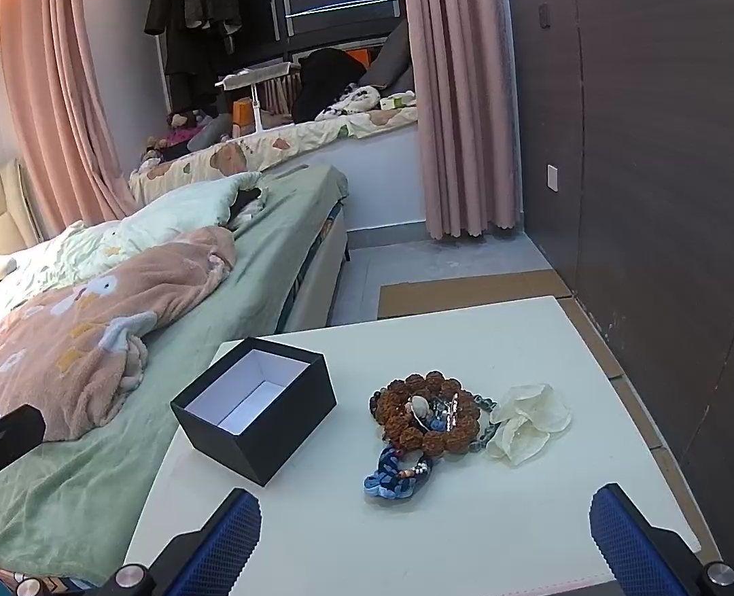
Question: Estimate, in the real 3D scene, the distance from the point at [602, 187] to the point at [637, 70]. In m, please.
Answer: 0.383 m.

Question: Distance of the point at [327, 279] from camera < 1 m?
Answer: Nope.

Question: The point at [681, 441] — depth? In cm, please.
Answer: 66.1 cm.

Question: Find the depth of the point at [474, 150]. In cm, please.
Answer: 167.4 cm.

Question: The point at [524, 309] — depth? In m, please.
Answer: 0.486 m.

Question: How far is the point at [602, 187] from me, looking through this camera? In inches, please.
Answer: 39.7 in.

